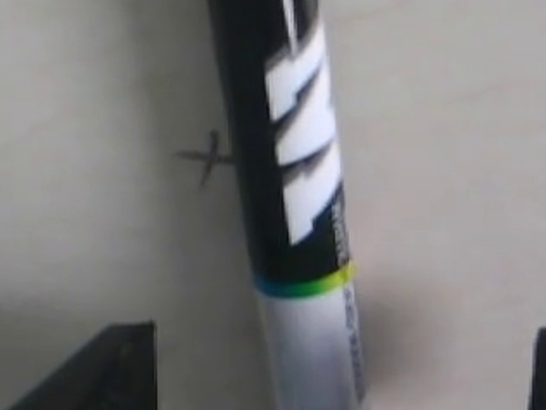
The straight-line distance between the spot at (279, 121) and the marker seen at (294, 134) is 0.003m.
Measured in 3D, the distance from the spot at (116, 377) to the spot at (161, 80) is 0.043m.
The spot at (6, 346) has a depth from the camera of 0.144m.
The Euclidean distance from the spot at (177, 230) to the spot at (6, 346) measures 0.036m.
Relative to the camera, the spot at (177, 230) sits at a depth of 0.133m.
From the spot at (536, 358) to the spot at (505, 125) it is 0.033m.
